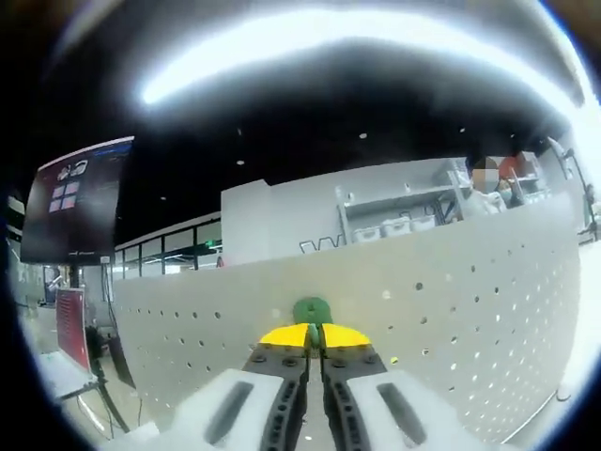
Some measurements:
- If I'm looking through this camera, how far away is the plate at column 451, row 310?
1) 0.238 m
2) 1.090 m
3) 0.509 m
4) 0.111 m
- 4) 0.111 m
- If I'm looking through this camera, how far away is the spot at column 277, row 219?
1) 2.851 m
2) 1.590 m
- 1) 2.851 m
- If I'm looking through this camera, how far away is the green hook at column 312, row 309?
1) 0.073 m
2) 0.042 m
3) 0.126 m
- 3) 0.126 m
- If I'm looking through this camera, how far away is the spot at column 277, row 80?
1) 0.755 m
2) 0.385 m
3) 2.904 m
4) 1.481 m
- 4) 1.481 m
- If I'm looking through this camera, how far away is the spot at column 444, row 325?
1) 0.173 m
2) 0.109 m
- 2) 0.109 m
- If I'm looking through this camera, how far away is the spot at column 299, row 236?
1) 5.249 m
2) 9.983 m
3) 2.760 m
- 3) 2.760 m
